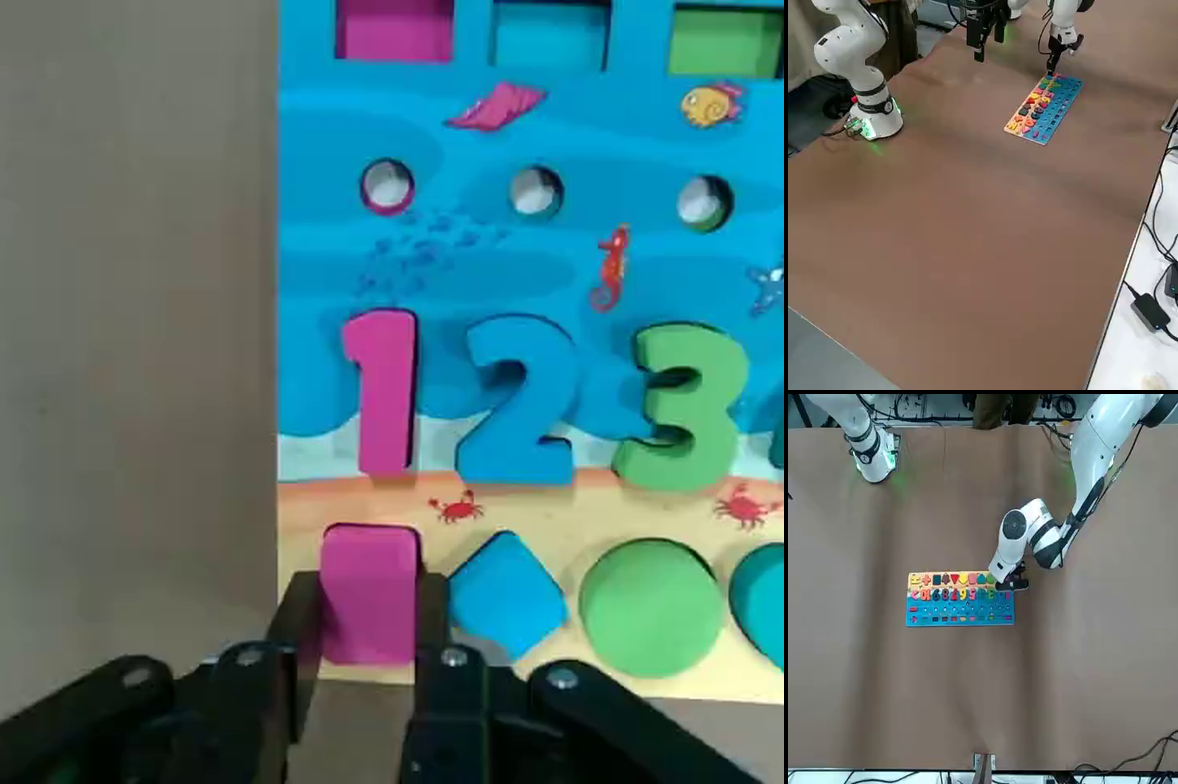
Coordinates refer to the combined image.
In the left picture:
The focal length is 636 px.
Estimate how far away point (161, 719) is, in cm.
10.0
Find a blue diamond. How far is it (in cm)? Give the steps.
Location: (507, 593)
Edges: (467, 559), (538, 644)
Size in pixels = √((538 - 467)² + (644 - 559)²) = 111 px
Physical size ≈ 2.8 cm
Distance from the camera = focal length · physical size / size in pixels = 636 · 2.8 / 111 = 16.0 cm
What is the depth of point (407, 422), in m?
0.142
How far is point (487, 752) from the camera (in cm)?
8.0
